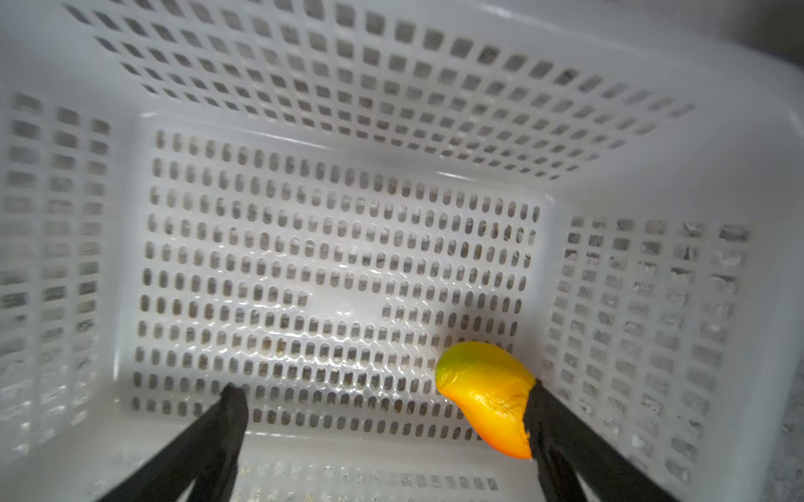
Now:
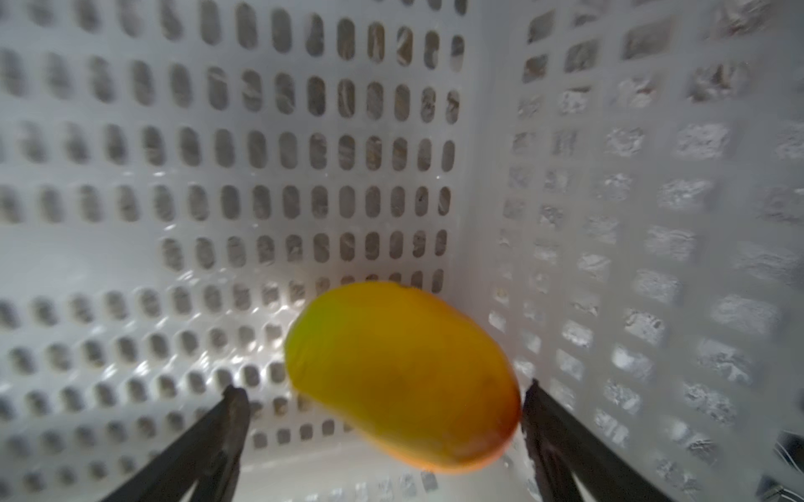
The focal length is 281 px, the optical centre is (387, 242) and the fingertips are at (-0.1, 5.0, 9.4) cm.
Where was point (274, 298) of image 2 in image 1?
[423, 342]
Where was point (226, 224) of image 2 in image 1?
[413, 301]
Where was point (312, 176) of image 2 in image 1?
[455, 284]
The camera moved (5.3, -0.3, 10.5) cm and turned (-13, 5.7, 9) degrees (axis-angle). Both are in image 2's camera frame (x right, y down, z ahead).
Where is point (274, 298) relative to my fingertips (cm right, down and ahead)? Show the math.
Match in image 1: (423, 342)
Lens distortion: small
Without the rotation = (423, 342) rotated by (13, -5.7, -9) degrees = (403, 270)
Disparity in x = 403 - 274 = 129 px
Pixels from centre = 403 - 387 = 16 px
Depth = (focal length × move right - pixels from centre × move ahead) / disparity = (281 × 5.3 - 16 × 10.5) / 129 = (1489.3 - 168) / 129 = 1321.3 / 129 = 10.2 cm
Right of the camera = (x - centre x) × depth / focal length = (274 - 387) × 10.2 / 281 = -4.1 cm
Down from the camera = (y - centre y) × depth / focal length = (298 - 242) × 10.2 / 281 = 2.0 cm
Offset = (right, down, depth) - fingertips = (-4.1, 2.0, 10.2) - (-0.1, 5.0, 9.4) = (-4.0, -3.0, 0.8) cm
Would the fingertips close on that exact spot? no
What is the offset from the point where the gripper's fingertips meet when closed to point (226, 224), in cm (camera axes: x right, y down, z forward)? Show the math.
Match in image 1: (413, 301)
Lens distortion: small
Without the rotation = (413, 301) rotated by (13, -5.7, -9) degrees = (388, 234)
Disparity in x = 388 - 226 = 162 px
Pixels from centre = 388 - 387 = 1 px
Depth = (focal length × move right - pixels from centre × move ahead) / disparity = (281 × 5.3 - 1 × 10.5) / 162 = (1489.3 - 10.5) / 162 = 1478.8 / 162 = 9.1 cm
Right of the camera = (x - centre x) × depth / focal length = (226 - 387) × 9.1 / 281 = -5.2 cm
Down from the camera = (y - centre y) × depth / focal length = (224 - 242) × 9.1 / 281 = -0.6 cm
Offset = (right, down, depth) - fingertips = (-5.2, -0.6, 9.1) - (-0.1, 5.0, 9.4) = (-5.1, -5.6, -0.3) cm
Would the fingertips close on that exact spot? no
